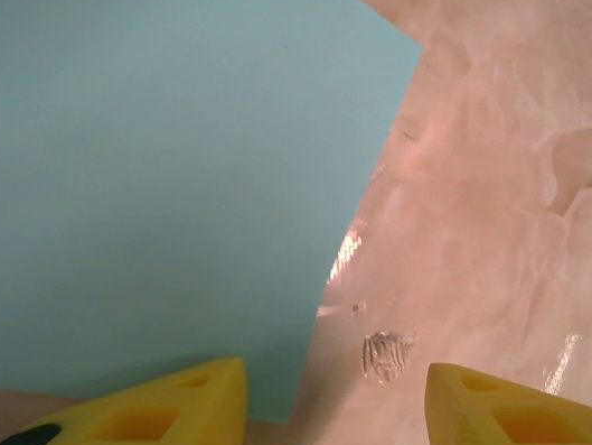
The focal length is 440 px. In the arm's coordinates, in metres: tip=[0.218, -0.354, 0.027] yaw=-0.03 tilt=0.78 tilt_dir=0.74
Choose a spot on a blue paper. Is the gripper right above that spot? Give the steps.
Blue paper: at (190, 105)
Where the gripper would land: (303, 368)
Offset right in the picture ≈ -0.029 m
Offset up in the picture ≈ 0.058 m
Picture right, in the arm's axes = (cos(yaw), sin(yaw)) = (cos(-0.03), sin(-0.03)) = (1.000, -0.030)
Picture up, in the arm's axes = (-sin(yaw), cos(yaw)) = (0.030, 1.000)
Move = offset right × picture right + offset up × picture up = -0.029 × (1.000, -0.030) + 0.058 × (0.030, 1.000) = (-0.027, 0.059) m
Goal = tip + move = (0.218, -0.354) + (-0.027, 0.059) = (0.191, -0.295) m
Length of the move = √((-0.027)² + 0.059²) = 0.065 m
Lined up (within 0.02 m)? 0.065 ≥ 0.02, so no
